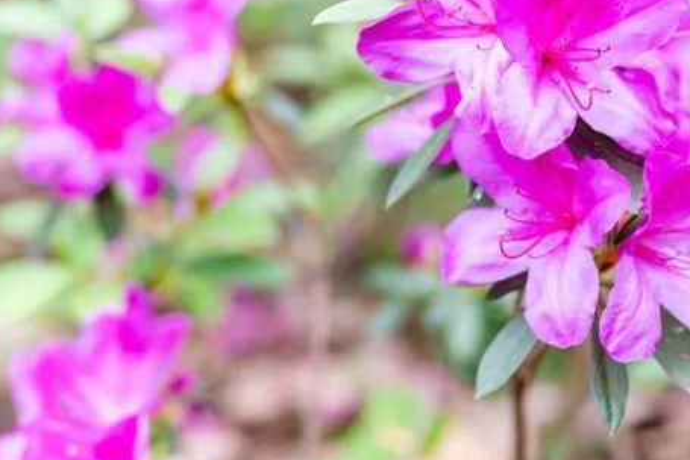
The span of the blurred pink flower near (81, 122) from edge to edge is 6 centimeters.
When the green leaf near (15, 290) and the flower cluster near (567, 117) are compared by distance to the camera, the closer is the flower cluster.
